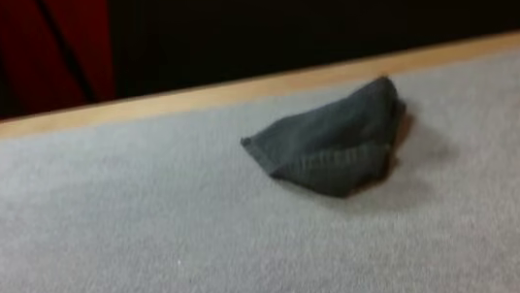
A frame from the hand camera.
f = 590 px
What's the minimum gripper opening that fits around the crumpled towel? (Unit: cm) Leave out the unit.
14.7
